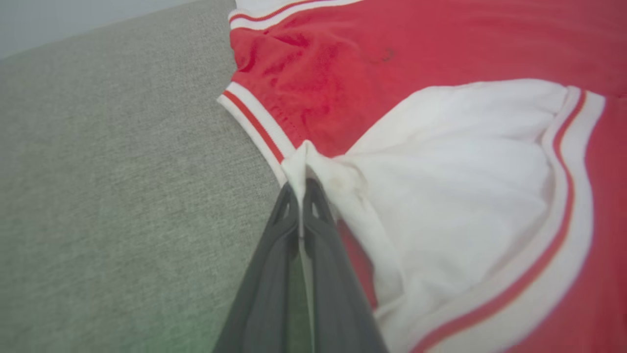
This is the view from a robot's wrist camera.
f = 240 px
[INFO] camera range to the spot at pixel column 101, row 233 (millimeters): 102
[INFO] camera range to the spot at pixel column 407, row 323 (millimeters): 83
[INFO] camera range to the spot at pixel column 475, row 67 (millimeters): 140
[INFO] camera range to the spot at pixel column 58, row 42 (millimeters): 187
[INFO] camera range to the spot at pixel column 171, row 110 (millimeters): 134
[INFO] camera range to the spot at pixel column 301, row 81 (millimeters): 132
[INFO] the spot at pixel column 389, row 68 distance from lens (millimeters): 143
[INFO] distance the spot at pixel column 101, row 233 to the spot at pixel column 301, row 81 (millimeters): 121
